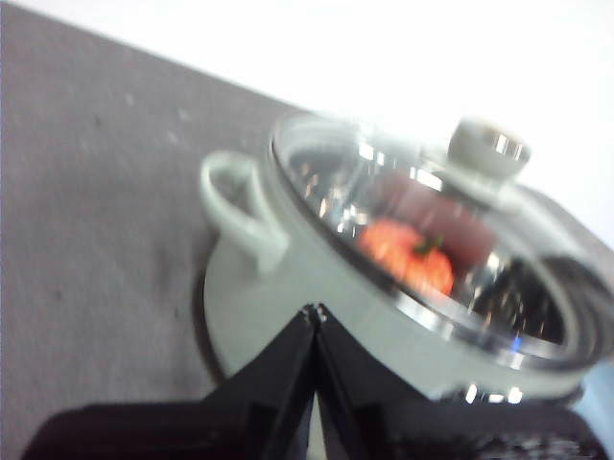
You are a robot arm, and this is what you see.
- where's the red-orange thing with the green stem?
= It's inside the pot, under the glass lid.
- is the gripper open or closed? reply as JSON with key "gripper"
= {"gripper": "closed"}
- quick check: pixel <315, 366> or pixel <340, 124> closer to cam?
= pixel <315, 366>
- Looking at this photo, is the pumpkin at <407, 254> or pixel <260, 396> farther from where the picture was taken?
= pumpkin at <407, 254>
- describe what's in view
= A pale grey-green pot with a side handle sits on a dark grey surface, covered by a clear lid with a pale knob. Through the lid you can see a red-orange item with a green stem and a dark red item. The black gripper fingers are in front of the pot at the bottom of the view.
